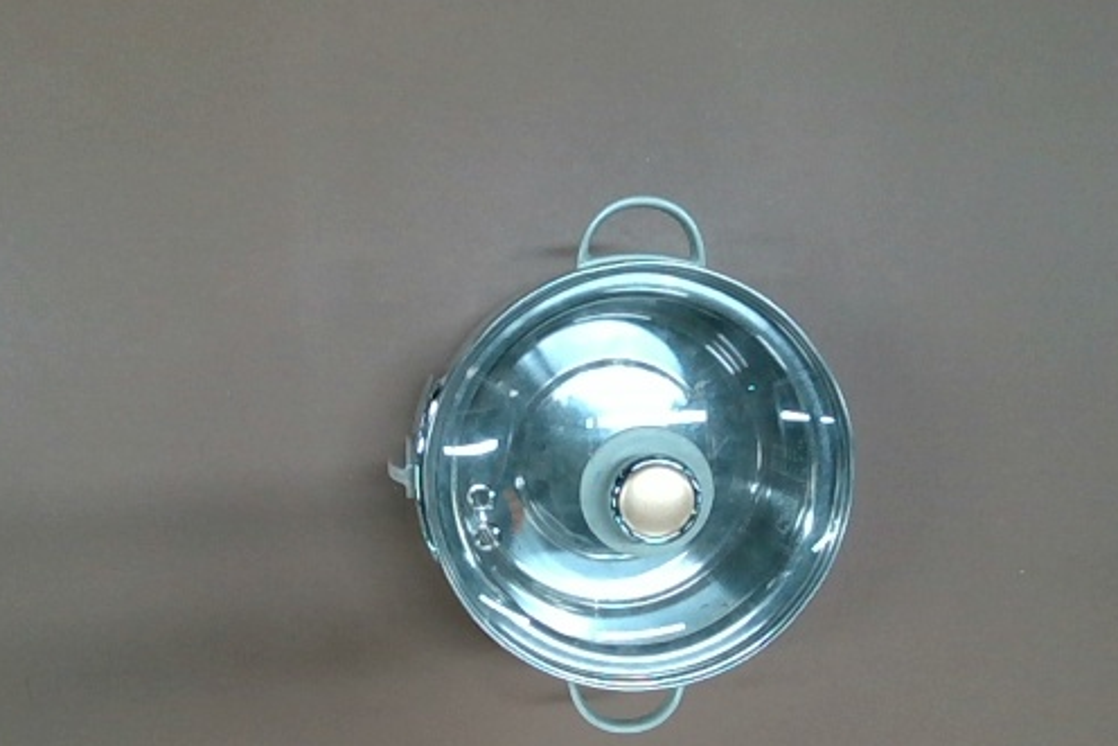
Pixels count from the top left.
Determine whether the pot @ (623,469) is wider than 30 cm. no
